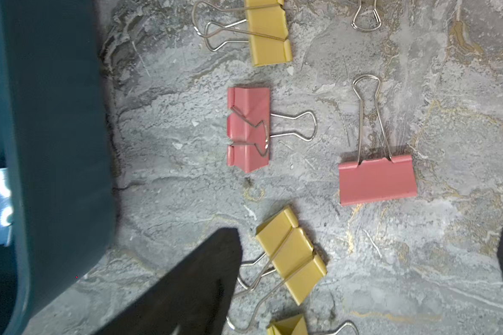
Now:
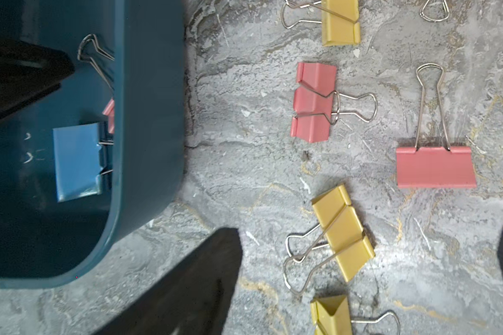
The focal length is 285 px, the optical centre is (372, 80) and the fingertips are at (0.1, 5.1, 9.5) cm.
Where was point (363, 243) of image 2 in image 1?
[313, 262]
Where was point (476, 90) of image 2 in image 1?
[413, 97]
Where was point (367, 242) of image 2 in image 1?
[319, 260]
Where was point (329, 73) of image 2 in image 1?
[261, 96]
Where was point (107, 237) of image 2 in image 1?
[22, 303]
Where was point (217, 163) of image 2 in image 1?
[153, 201]
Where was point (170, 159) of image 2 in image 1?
[97, 207]
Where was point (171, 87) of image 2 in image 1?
[89, 129]
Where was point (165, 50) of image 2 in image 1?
[75, 91]
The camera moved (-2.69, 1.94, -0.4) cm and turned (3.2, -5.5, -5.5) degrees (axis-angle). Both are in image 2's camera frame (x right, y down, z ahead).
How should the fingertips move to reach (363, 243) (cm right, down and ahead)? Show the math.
Match in image 1: (313, 262)
Lens distortion: small
With the camera's turn undone = (313, 262) rotated by (-3.2, 5.5, 5.5) degrees = (321, 276)
Shift in x = 321 - 363 = -42 px
Pixels from centre = 321 - 372 = -51 px
Depth = (focal length * move right - pixels from centre * move ahead) / shift = (285 * (-2.69) - (-51) * (-0.4)) / (-42) = (-766.65 - 20.4) / (-42) = -787.05 / (-42) = 18.7 cm
Right of the camera ≈ -0.6 cm
Down from the camera ≈ 10.0 cm
From the fingertips = (right, down, depth) - fingertips = (-0.6, 10.0, 18.7) - (0.1, 5.1, 9.5) = (-0.7, 4.9, 9.2) cm
Would closing now pinch that exact spot? no
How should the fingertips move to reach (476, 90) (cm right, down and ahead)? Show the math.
Match in image 1: (413, 97)
Lens distortion: small
With the camera's turn undone = (413, 97) rotated by (-3.2, 5.5, 5.5) degrees = (439, 119)
Shift in x = 439 - 476 = -37 px
Pixels from centre = 439 - 372 = 67 px
Depth = (focal length * move right - pixels from centre * move ahead) / shift = (285 * (-2.69) - 67 * (-0.4)) / (-37) = (-766.65 - (-26.8)) / (-37) = -739.85 / (-37) = 20.0 cm
Right of the camera = (x - centre x) * depth / focal length = (476 - 372) * 20.0 / 285 = 7.3 cm
Down from the camera = (y - centre y) * depth / focal length = (90 - 80) * 20.0 / 285 = 0.7 cm
From the fingertips = (right, down, depth) - fingertips = (7.3, 0.7, 20.0) - (0.1, 5.1, 9.5) = (7.2, -4.4, 10.5) cm
Would closing now pinch that exact spot? no
